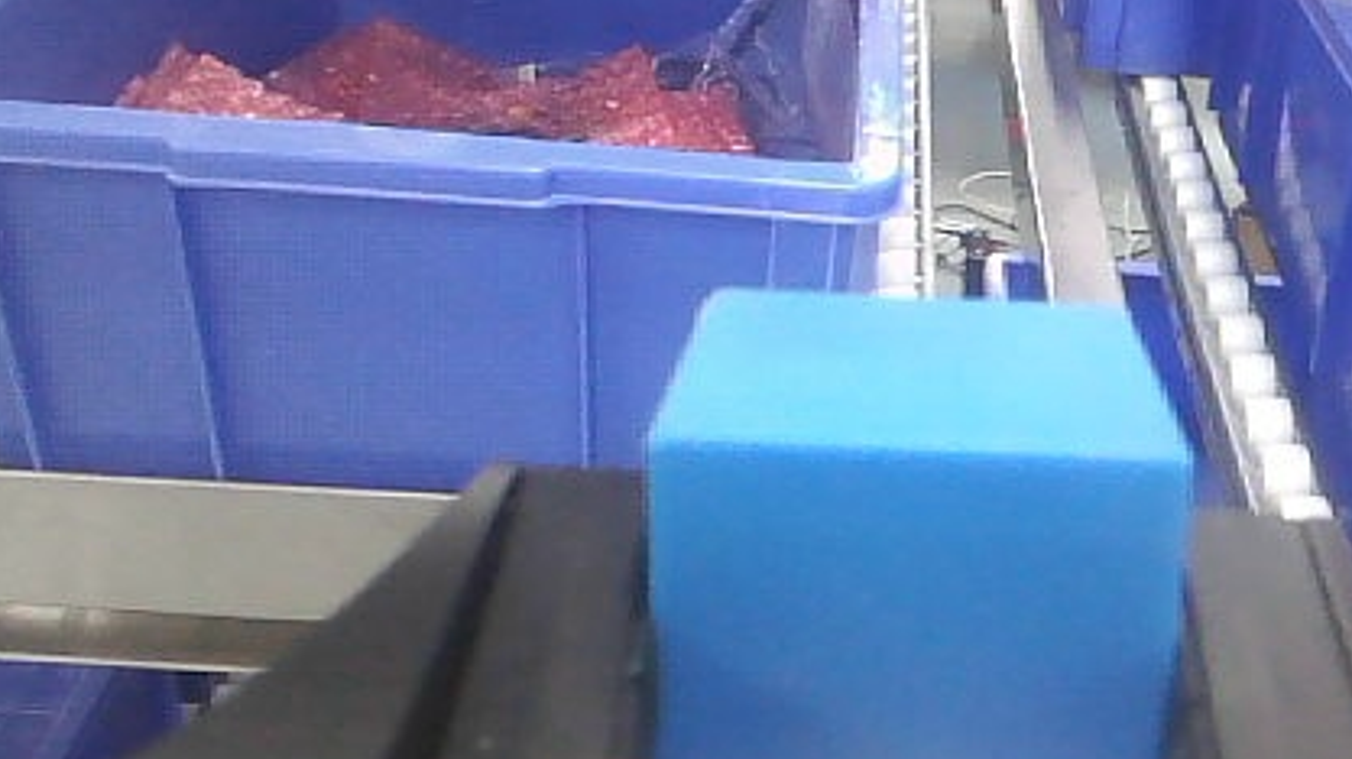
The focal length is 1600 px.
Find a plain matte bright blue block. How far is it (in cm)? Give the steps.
Pixel: (915, 630)
Edges: (648, 597), (1180, 614)
Apparent size = √((1180 − 648)² + (614 − 597)²) = 532 px
True size ≈ 3.3 cm
Distance = focal length × true size ÷ apparent size = 1600 × 3.3 ÷ 532 = 9.9 cm
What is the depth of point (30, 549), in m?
0.606
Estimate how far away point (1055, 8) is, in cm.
107.3
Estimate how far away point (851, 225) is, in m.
0.549
